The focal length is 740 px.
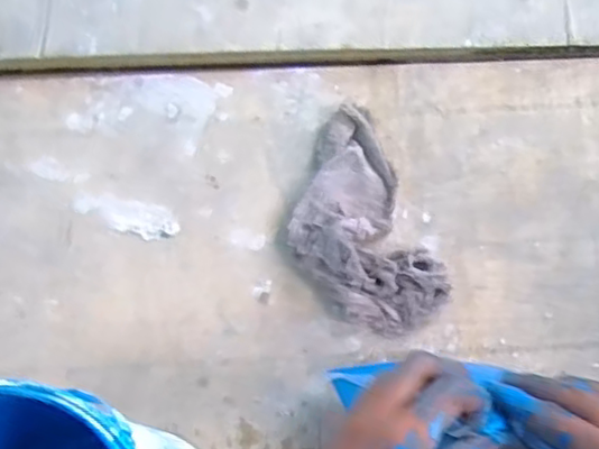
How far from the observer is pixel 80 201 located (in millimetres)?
643

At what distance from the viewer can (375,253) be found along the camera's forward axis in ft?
1.84

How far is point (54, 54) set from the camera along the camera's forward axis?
0.68 m

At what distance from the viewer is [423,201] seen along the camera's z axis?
59.5 cm

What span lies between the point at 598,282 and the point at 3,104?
0.52m

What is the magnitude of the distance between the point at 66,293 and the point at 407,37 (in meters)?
0.35

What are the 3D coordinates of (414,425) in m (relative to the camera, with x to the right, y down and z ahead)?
(0.056, 0.098, 0.343)

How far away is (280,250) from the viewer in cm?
59.5

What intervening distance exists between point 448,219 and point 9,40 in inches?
15.86

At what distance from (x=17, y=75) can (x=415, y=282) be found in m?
0.40

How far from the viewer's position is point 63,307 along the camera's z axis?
606 mm

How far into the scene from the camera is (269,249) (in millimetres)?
603

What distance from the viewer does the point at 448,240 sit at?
57.9 cm

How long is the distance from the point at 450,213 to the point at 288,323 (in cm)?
15.7

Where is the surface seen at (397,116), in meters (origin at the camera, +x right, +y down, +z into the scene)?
(0.085, -0.088, 0.628)

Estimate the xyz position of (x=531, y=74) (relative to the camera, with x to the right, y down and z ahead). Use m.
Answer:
(0.198, -0.124, 0.626)

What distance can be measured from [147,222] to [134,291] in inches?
2.31

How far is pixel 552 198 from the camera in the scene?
58.0 centimetres
